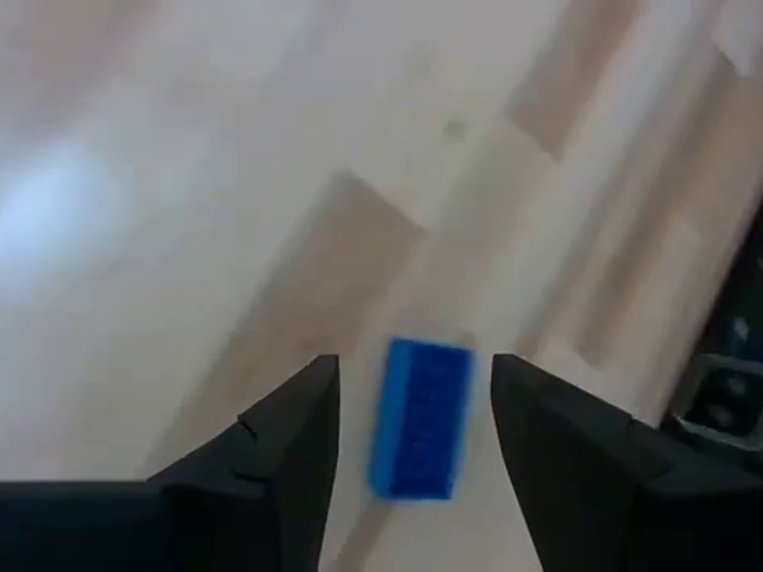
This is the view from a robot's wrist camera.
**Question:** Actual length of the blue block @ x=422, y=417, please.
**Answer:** 6.4 cm

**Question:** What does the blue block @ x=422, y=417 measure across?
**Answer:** 3.8 cm

